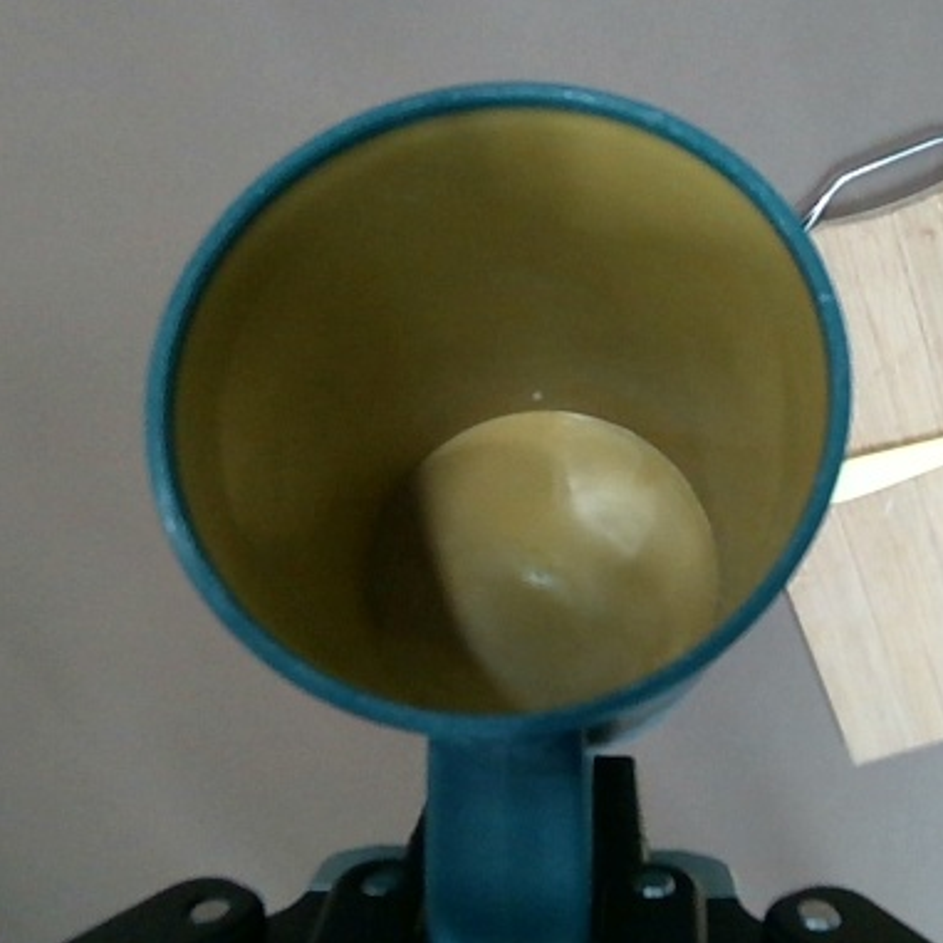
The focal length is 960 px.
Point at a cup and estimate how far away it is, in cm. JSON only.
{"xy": [473, 256], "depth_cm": 14.1}
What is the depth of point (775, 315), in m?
0.124
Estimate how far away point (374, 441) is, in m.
0.168
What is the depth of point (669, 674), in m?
0.104
